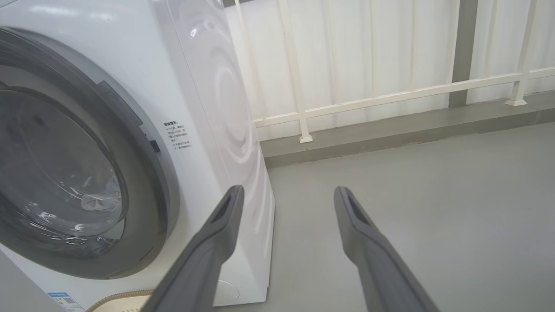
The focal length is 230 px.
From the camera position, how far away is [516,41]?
1.092 m

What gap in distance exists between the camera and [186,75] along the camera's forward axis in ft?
1.183

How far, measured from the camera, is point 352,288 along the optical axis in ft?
1.802

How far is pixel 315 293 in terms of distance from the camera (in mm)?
558

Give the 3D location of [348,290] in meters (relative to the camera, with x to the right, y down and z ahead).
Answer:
(0.179, 0.341, 0.547)

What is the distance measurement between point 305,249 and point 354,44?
1.074 metres

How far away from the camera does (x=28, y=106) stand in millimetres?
356

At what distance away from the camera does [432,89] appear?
48.79 inches

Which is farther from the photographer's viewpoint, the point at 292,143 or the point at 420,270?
the point at 292,143

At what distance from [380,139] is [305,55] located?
60.3 cm

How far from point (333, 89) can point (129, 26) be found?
3.804 feet

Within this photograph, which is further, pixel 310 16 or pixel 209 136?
pixel 310 16

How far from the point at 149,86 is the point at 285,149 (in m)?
0.974

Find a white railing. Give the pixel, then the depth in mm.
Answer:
(380, 100), 1273 mm

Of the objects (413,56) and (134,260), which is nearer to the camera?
(134,260)

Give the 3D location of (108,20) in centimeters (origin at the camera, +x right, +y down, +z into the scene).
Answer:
(-22.0, -17.6, 30.5)

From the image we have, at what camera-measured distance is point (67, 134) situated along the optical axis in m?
0.401

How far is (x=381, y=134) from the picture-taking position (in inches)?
47.25
